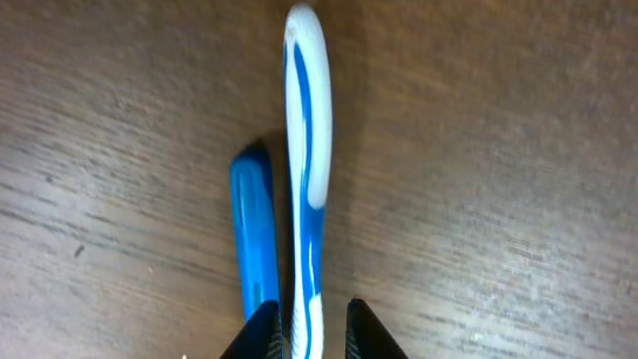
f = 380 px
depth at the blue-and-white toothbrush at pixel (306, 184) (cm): 9.9
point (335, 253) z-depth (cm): 12.2
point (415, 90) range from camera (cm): 9.7
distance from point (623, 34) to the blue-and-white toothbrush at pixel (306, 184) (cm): 8.1
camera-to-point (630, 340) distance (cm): 12.5
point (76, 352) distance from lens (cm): 15.9
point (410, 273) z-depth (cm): 12.2
